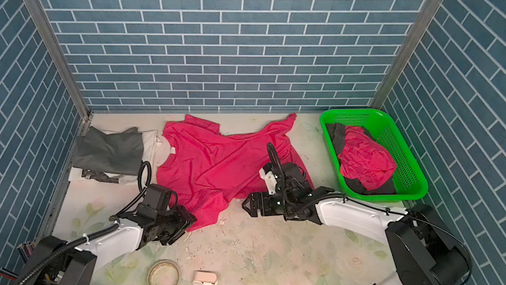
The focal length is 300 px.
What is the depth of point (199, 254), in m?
0.87
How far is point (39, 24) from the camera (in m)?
0.94
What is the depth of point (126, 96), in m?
1.21
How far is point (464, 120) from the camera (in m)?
0.81
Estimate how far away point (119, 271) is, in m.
0.84
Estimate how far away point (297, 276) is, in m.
0.84
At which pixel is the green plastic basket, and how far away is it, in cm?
(363, 146), 101.9 cm
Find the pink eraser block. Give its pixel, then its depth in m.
(202, 278), 0.806 m
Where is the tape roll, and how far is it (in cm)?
(164, 275), 83.5 cm
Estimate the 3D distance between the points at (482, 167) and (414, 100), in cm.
32.0
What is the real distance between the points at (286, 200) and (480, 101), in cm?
55.8
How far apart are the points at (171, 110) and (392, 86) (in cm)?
87.1
